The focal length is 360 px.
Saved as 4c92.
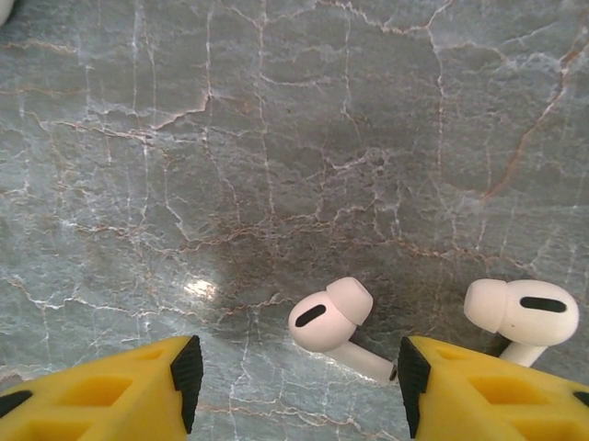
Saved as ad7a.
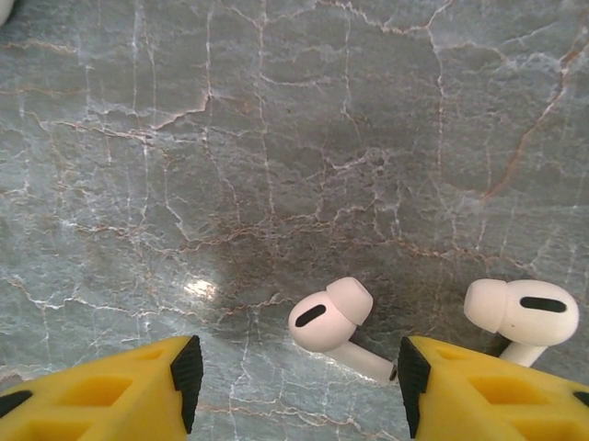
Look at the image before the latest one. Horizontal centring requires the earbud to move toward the left.
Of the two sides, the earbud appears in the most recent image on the right.
